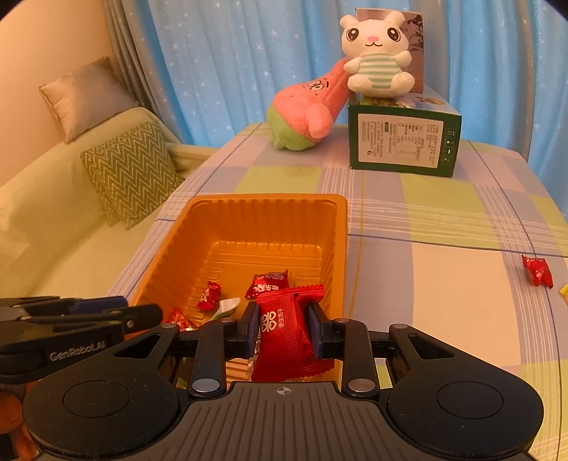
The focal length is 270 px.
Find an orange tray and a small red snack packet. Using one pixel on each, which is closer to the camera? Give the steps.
Orange tray: at (223, 239), depth ≈ 37.9 cm
Small red snack packet: at (273, 281), depth ≈ 30.1 cm
Depths: 30.1 < 37.9
Closer: small red snack packet
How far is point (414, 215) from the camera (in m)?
0.364
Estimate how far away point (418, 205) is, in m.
0.378
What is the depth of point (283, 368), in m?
0.114
